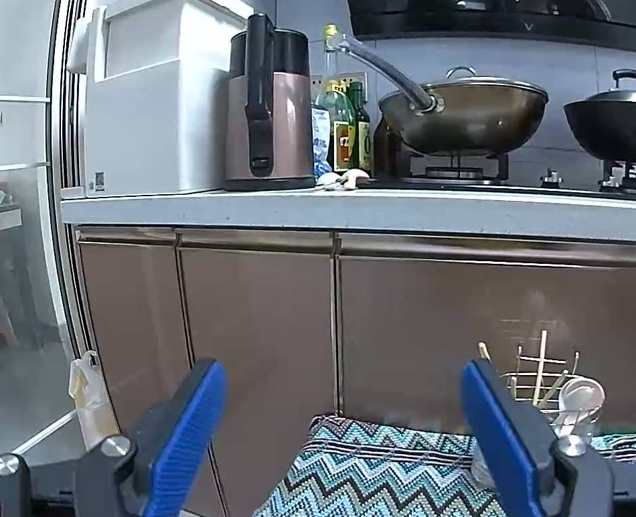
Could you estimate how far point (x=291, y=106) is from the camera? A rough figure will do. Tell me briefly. 60 centimetres or so.
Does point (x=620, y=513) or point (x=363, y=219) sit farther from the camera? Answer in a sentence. Point (x=363, y=219) is farther.
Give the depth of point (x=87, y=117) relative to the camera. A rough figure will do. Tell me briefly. About 64 centimetres.
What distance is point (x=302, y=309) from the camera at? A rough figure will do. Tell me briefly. 57 centimetres from the camera.
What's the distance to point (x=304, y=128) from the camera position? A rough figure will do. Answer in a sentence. I'd say 63 centimetres.
